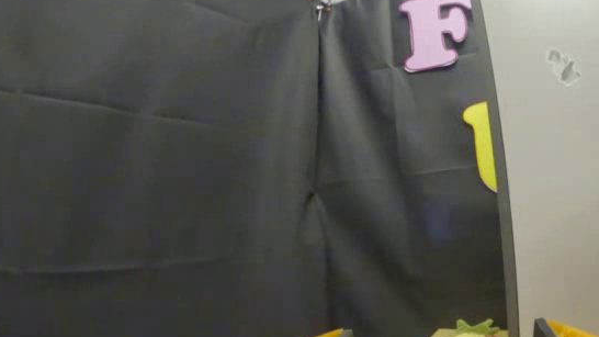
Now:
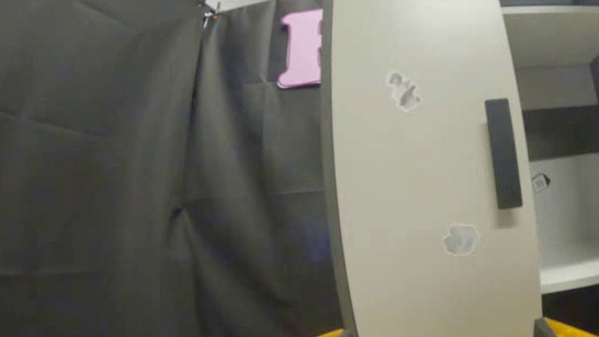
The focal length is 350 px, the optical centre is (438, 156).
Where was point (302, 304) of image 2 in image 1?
[433, 282]
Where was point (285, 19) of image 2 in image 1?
[403, 6]
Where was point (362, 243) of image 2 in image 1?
[530, 212]
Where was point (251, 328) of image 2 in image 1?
[380, 308]
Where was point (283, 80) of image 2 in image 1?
[410, 65]
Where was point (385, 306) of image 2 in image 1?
[548, 274]
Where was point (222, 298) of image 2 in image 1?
[351, 277]
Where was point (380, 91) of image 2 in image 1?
[541, 67]
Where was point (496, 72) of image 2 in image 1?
out of view
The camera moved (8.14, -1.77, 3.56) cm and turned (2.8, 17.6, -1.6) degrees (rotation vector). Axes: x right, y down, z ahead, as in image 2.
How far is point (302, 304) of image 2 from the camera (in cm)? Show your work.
In image 1: (433, 282)
Lens distortion: too large to triangulate
Estimated depth ≈ 96.3 cm
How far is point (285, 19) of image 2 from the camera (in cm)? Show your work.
In image 1: (403, 6)
Lens distortion: too large to triangulate
Estimated depth ≈ 108.8 cm
